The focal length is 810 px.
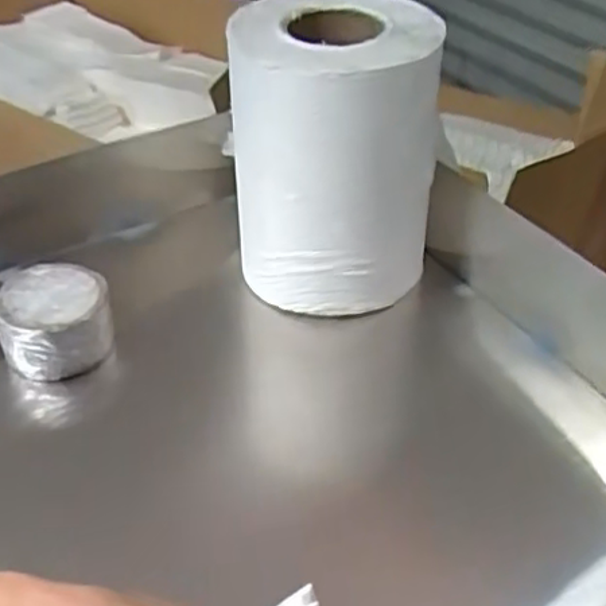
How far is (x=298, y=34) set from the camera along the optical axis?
1.948 ft

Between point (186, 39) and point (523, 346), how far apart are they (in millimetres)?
1613

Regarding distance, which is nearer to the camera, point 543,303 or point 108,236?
point 543,303

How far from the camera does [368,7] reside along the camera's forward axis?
62.8cm

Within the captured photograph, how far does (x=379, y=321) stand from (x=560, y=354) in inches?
6.12

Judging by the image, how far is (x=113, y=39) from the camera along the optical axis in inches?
79.09

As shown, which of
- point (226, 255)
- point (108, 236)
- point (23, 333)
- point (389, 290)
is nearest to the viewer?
point (23, 333)

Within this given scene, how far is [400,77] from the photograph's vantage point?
58.9 cm

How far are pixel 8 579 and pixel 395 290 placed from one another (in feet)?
1.403

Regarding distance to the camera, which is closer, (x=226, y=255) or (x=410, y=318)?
(x=410, y=318)

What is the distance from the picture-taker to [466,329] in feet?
2.341

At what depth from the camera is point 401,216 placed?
0.690 meters

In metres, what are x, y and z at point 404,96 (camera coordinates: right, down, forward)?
(0.077, -0.156, 0.605)

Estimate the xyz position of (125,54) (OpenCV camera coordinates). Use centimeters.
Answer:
(-42.3, -59.3, 192.1)

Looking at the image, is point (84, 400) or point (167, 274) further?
point (167, 274)

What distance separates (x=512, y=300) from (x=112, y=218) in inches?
15.08

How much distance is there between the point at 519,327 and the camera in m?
0.685

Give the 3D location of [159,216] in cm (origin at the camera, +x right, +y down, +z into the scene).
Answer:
(-14.4, -8.8, 81.9)

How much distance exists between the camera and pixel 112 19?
7.024ft

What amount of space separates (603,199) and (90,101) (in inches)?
44.70

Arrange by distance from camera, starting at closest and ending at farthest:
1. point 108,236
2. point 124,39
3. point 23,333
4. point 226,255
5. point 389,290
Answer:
point 23,333 → point 389,290 → point 108,236 → point 226,255 → point 124,39

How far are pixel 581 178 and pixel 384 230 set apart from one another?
84.5 cm

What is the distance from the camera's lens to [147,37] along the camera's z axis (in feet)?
6.911
